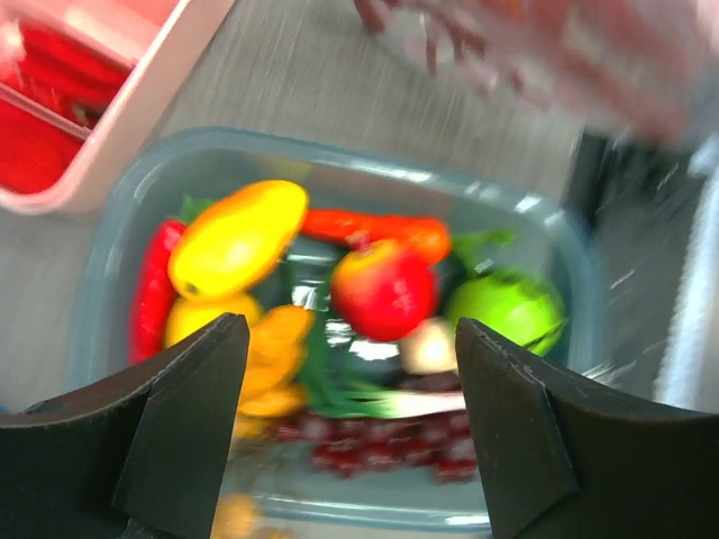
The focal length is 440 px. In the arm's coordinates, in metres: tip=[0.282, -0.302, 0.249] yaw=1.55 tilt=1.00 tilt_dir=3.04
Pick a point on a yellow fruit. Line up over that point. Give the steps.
Yellow fruit: at (238, 238)
Going straight down, the gripper lands at: (321, 325)
Gap right in the picture ≈ -0.056 m
Gap up in the picture ≈ 0.054 m
Picture right, in the arm's axes = (cos(yaw), sin(yaw)) = (cos(1.55), sin(1.55)) = (0.021, 1.000)
Picture up, in the arm's axes = (-sin(yaw), cos(yaw)) = (-1.000, 0.021)
Move = gap right × picture right + gap up × picture up = -0.056 × (0.021, 1.000) + 0.054 × (-1.000, 0.021) = (-0.055, -0.055) m
New position = tip + move = (0.282, -0.302) + (-0.055, -0.055) = (0.227, -0.357) m
Length of the move = √((-0.055)² + (-0.055)²) = 0.078 m
Lined up before the move (within 0.02 m)? 0.078 ≥ 0.02, so no
